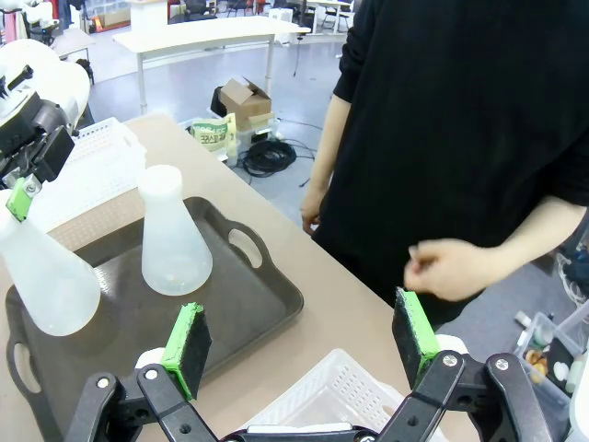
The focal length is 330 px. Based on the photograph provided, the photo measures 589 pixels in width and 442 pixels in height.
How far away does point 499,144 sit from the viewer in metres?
0.340

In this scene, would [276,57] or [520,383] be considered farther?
[276,57]

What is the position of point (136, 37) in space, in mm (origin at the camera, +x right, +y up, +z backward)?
(-915, 1108, -1558)

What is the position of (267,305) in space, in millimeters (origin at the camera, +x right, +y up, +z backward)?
(-38, -104, -450)

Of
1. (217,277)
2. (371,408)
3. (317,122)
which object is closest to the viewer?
(371,408)

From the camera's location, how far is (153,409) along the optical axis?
0.260 ft

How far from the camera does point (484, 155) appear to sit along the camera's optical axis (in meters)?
0.357

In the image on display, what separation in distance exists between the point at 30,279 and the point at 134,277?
8.06 inches

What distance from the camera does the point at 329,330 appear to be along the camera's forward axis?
0.435 m

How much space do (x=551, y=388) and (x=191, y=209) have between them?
147.6 cm

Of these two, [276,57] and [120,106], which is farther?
[276,57]

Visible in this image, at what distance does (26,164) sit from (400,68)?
1.464ft

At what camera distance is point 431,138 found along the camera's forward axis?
0.394m

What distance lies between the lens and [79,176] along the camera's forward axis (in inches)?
19.00

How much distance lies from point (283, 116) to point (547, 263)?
7.333 ft

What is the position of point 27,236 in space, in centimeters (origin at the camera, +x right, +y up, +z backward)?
(-24.3, -0.6, -23.5)

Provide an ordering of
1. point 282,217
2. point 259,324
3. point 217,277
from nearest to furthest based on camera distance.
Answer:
point 259,324
point 217,277
point 282,217

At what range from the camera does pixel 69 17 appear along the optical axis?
2.558m

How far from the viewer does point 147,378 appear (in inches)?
3.53

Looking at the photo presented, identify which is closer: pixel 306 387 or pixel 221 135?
pixel 306 387

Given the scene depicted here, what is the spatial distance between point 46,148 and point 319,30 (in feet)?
17.335

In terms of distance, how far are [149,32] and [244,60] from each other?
2419mm

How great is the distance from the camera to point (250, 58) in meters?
3.942
